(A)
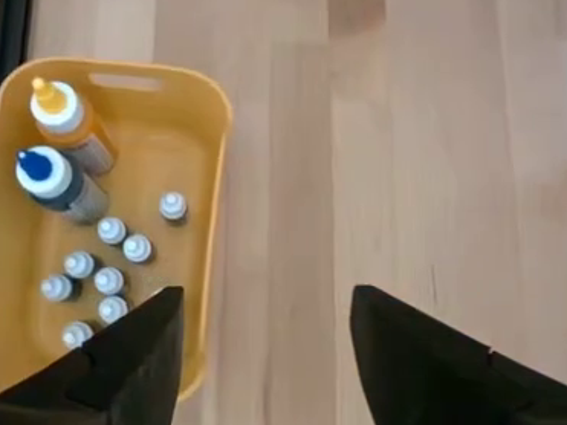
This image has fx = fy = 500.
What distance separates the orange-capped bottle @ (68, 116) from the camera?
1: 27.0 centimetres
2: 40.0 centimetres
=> 1
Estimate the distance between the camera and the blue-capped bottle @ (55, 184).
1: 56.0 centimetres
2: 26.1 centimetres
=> 2
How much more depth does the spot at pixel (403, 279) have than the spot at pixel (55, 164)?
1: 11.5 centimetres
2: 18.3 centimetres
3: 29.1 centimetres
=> 1
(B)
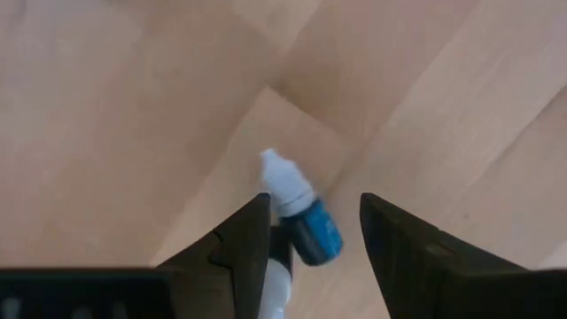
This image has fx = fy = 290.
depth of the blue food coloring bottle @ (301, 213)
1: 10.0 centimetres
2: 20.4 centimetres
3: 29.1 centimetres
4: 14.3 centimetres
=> 1
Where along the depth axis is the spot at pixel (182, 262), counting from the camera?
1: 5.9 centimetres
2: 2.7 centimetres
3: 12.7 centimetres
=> 1
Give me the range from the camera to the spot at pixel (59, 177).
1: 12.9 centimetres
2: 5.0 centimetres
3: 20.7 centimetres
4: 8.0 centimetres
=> 1
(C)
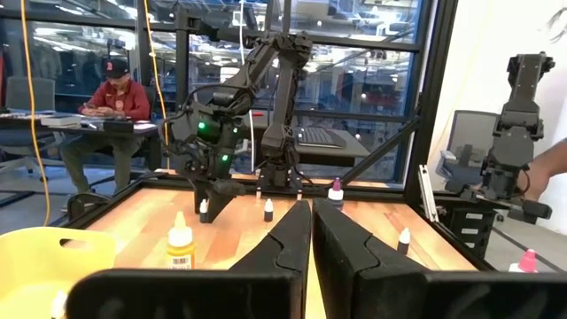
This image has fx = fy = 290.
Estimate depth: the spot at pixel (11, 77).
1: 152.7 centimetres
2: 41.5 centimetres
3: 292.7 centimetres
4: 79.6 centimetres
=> 3
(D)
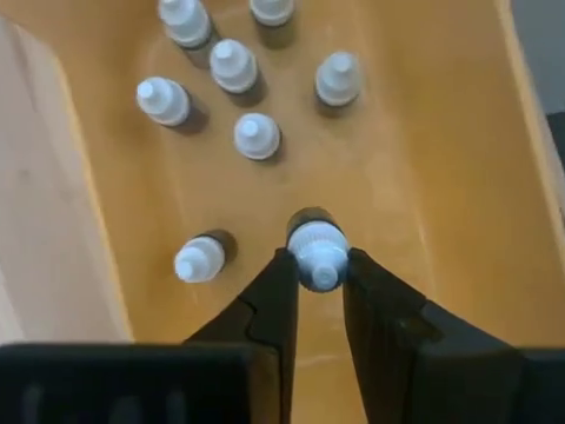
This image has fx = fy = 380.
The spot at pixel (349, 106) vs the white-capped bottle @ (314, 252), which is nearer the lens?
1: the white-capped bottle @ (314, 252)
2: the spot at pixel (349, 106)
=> 1
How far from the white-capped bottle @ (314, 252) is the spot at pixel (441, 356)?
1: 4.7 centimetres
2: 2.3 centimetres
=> 1
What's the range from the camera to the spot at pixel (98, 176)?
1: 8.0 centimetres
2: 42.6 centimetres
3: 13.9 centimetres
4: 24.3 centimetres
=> 3
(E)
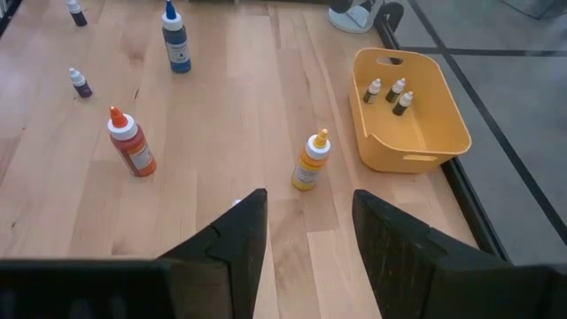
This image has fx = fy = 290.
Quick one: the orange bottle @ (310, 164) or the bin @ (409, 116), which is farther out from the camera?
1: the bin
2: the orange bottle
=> 1
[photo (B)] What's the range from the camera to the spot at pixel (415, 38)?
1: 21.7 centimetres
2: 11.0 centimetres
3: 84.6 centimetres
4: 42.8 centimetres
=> 2
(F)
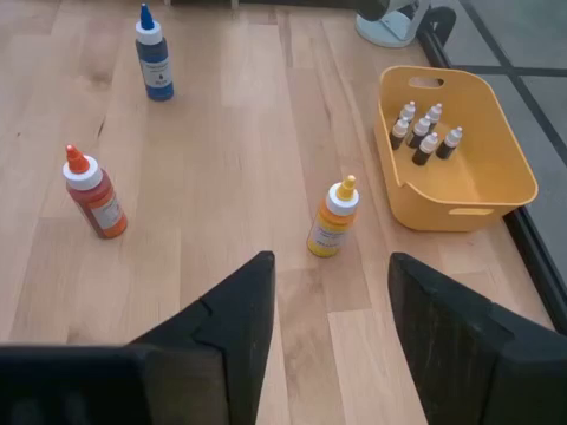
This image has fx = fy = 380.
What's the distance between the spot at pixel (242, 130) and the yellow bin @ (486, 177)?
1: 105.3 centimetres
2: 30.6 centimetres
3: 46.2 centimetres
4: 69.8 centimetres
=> 2
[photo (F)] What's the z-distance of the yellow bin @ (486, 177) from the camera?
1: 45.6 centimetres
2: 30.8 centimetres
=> 1
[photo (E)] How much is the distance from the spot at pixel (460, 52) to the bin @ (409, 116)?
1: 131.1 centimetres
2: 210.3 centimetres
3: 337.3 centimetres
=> 2
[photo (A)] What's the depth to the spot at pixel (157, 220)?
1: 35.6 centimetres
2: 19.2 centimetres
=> 1
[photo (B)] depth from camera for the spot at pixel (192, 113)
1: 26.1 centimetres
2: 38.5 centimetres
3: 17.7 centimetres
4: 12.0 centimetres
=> 4
